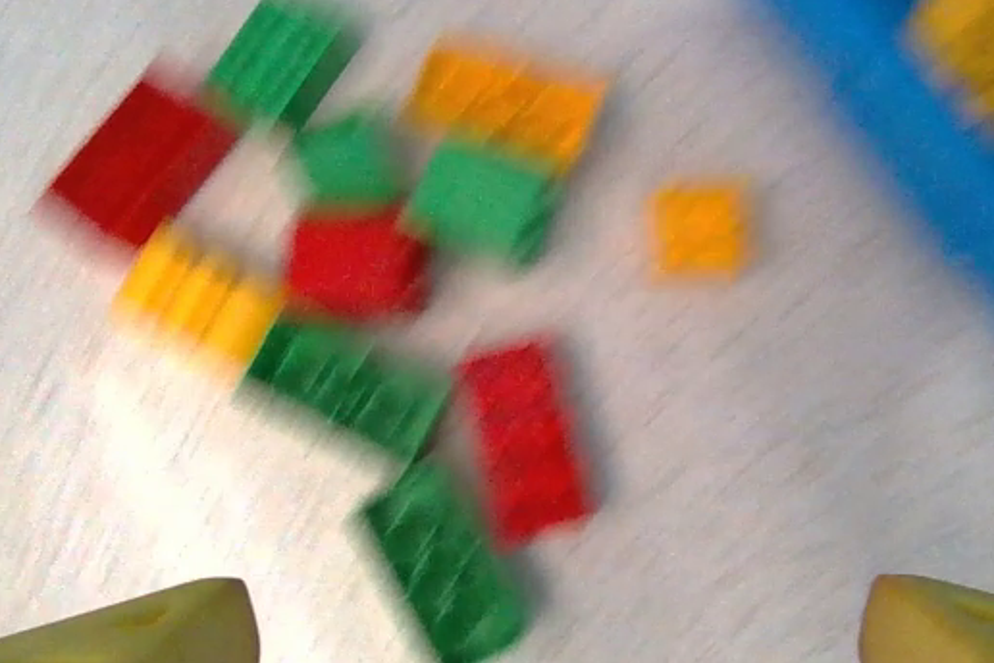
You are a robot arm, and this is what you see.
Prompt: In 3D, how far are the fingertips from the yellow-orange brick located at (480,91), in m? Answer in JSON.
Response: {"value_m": 0.212}

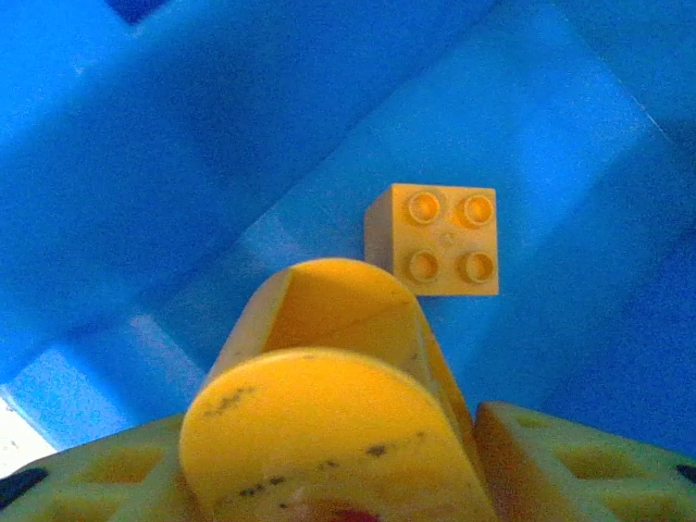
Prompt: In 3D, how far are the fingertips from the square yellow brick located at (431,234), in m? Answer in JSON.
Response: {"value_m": 0.056}

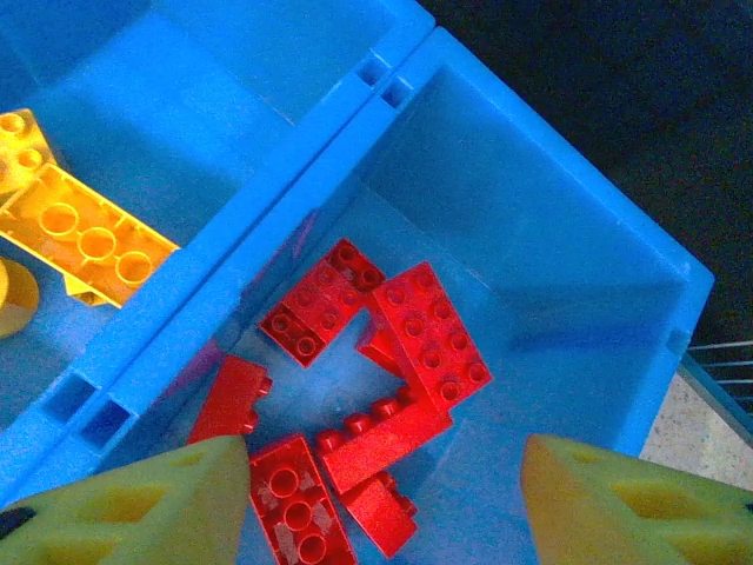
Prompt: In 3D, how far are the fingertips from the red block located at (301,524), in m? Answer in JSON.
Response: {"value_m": 0.136}

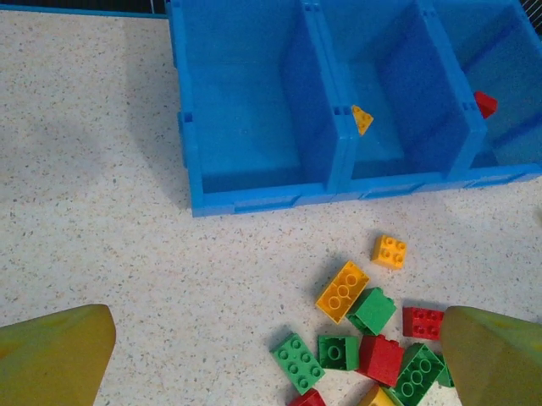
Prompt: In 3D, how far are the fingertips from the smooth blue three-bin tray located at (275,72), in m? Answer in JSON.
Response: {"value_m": 0.427}

